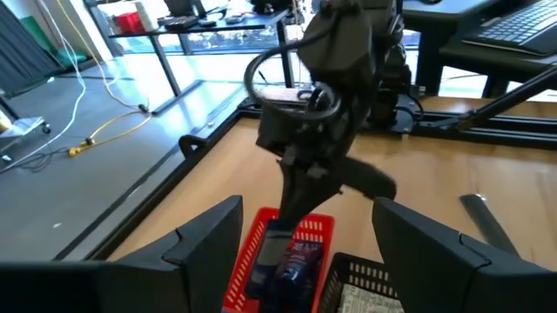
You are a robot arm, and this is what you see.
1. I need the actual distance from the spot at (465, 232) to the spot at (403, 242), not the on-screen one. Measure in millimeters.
398 mm
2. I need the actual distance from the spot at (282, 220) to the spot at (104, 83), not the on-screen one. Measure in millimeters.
4494 mm
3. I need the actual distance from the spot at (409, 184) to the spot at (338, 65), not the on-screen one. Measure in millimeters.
327 mm
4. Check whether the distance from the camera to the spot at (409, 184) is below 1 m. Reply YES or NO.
YES
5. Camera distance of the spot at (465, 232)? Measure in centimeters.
40.0 cm
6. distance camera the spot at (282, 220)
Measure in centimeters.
31.9 cm
